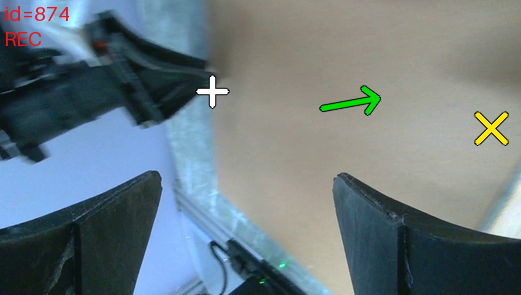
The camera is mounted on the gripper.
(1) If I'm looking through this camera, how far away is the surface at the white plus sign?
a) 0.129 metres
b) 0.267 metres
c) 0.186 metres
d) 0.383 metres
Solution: d
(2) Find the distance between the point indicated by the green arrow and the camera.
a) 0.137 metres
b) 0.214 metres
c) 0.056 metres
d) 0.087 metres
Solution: b
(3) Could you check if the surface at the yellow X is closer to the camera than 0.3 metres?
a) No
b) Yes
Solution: b
